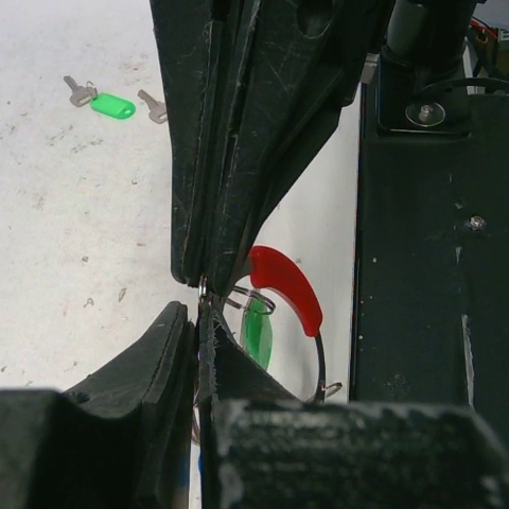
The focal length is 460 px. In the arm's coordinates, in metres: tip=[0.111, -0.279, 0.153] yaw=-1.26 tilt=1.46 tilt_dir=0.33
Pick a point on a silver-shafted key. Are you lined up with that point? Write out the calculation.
Silver-shafted key: pixel (84, 92)
Going straight down, the gripper lands at: (233, 421)
Error right in the image ≈ -0.141 m
Error up in the image ≈ 0.310 m
Image right, in the arm's axes = (cos(yaw), sin(yaw)) = (cos(-1.26), sin(-1.26)) = (0.306, -0.952)
Image up, in the arm's axes = (-sin(yaw), cos(yaw)) = (0.952, 0.306)
Move = error right * image right + error up * image up = -0.141 * (0.306, -0.952) + 0.310 * (0.952, 0.306) = (0.252, 0.229) m
New position = tip + move = (0.111, -0.279) + (0.252, 0.229) = (0.363, -0.050) m
Length of the move = sqrt(0.252^2 + 0.229^2) = 0.341 m
Lined up (within 0.02 m)? 0.341 >= 0.02, so no
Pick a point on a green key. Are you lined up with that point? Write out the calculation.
Green key: pixel (109, 105)
Going straight down, the gripper lands at: (233, 421)
Error right in the image ≈ -0.113 m
Error up in the image ≈ 0.288 m
Image right, in the arm's axes = (cos(yaw), sin(yaw)) = (cos(-1.26), sin(-1.26)) = (0.306, -0.952)
Image up, in the arm's axes = (-sin(yaw), cos(yaw)) = (0.952, 0.306)
Move = error right * image right + error up * image up = -0.113 * (0.306, -0.952) + 0.288 * (0.952, 0.306) = (0.240, 0.196) m
New position = tip + move = (0.111, -0.279) + (0.240, 0.196) = (0.351, -0.083) m
Length of the move = sqrt(0.240^2 + 0.196^2) = 0.310 m
Lined up (within 0.02 m)? 0.310 >= 0.02, so no
